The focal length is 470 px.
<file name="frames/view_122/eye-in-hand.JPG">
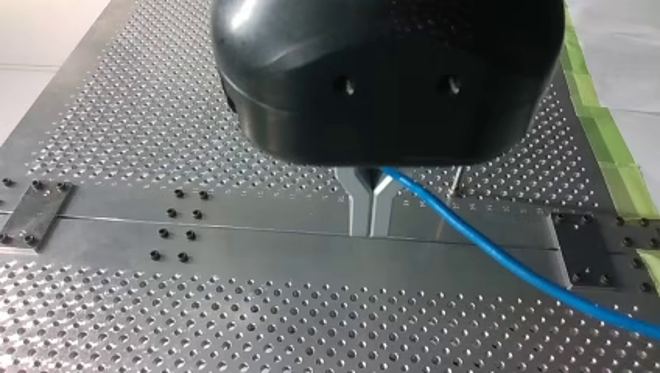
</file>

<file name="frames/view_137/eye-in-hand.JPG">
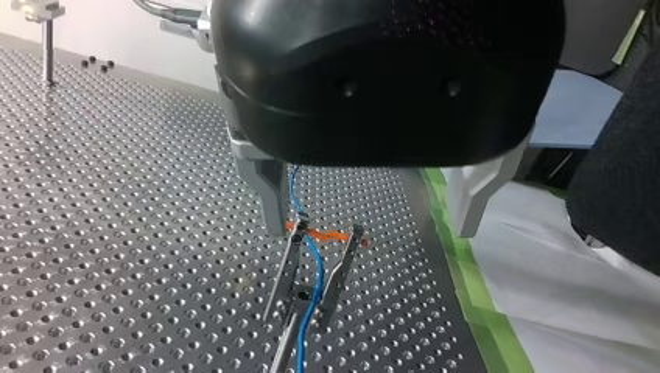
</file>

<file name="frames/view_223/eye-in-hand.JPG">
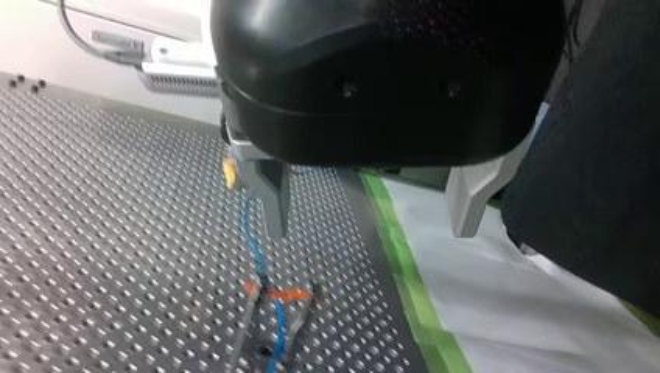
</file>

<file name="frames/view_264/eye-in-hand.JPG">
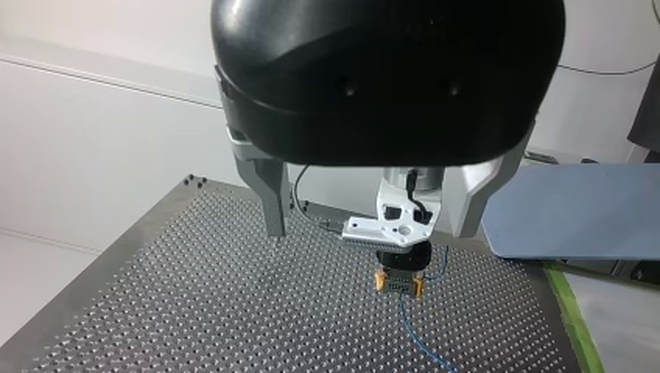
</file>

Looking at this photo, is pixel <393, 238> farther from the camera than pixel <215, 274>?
Nope
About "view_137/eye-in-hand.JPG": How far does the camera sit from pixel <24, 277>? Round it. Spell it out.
Thirty-five centimetres
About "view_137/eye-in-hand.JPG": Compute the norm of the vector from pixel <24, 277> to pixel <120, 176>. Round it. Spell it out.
Seventeen centimetres
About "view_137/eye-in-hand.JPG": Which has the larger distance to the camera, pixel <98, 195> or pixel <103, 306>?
Pixel <98, 195>
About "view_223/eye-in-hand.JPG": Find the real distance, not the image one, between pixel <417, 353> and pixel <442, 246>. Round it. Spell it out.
Twenty-seven centimetres
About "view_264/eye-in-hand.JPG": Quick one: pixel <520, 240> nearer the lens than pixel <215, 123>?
Yep
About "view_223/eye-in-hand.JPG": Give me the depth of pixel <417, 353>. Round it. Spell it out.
Forty-seven centimetres
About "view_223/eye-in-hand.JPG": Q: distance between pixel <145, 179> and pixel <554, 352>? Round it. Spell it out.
Fifty-four centimetres
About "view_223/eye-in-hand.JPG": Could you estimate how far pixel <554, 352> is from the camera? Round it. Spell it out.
Fifty-six centimetres
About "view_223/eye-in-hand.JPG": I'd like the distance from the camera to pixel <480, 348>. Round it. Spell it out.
Fifty-one centimetres
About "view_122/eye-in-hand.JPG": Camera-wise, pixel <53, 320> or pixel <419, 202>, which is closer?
Pixel <53, 320>
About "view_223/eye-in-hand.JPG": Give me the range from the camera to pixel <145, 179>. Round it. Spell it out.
Sixty centimetres
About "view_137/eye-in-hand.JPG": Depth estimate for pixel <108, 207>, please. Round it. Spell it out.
Forty-five centimetres
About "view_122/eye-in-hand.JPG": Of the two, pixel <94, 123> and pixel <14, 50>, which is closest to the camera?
Pixel <94, 123>
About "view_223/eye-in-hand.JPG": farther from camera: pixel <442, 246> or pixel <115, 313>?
Pixel <442, 246>
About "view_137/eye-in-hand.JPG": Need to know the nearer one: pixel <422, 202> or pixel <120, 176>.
Pixel <120, 176>
